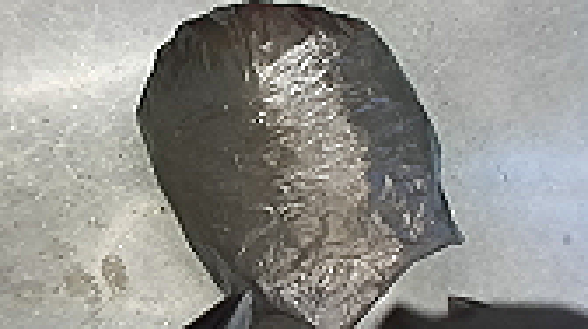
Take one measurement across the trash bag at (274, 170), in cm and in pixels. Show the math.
Physical span: about 25.5 cm
Edge pixels: (178, 219), (413, 102)
Apparent span = sqrt((413 - 178)^2 + (219 - 102)^2) = 263 px
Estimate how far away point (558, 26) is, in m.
0.729
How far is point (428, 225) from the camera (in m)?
0.301
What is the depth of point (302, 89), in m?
0.268
